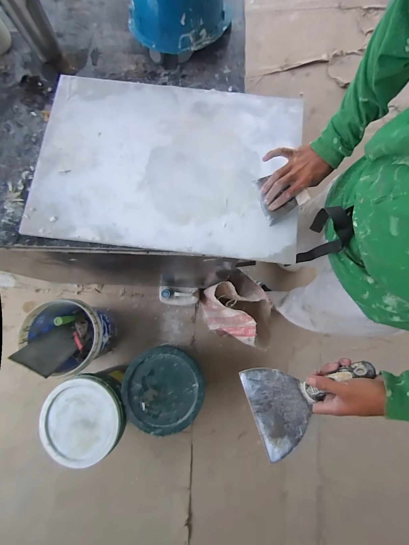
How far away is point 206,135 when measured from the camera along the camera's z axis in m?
0.595

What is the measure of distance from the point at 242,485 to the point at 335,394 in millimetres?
1209

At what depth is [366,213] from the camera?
355 mm

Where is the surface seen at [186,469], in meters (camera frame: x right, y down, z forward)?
(-0.082, 0.917, 1.177)

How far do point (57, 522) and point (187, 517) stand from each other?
0.556 meters

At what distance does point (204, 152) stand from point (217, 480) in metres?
1.458

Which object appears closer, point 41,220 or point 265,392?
point 265,392

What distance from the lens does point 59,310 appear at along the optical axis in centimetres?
115.3

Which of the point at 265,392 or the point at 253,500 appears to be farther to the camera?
the point at 253,500

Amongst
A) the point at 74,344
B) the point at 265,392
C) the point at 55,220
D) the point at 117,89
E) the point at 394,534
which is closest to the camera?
the point at 265,392

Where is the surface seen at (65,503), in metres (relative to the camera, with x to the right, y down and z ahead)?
(-0.613, 1.014, 1.112)

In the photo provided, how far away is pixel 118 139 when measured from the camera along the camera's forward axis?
23.20 inches

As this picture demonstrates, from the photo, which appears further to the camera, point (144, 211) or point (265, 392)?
point (144, 211)

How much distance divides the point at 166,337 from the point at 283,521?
0.977 meters

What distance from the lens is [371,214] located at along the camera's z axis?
0.340 meters

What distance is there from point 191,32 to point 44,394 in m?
1.472

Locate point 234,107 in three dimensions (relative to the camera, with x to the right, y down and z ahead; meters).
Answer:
(0.072, -0.394, 0.602)

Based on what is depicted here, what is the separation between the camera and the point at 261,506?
1174 millimetres

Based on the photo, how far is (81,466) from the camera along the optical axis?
2.879 ft

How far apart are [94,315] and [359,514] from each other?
61.86 inches

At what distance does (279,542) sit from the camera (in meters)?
1.094

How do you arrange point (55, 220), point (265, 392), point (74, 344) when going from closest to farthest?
point (265, 392)
point (55, 220)
point (74, 344)

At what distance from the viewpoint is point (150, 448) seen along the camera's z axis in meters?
1.222
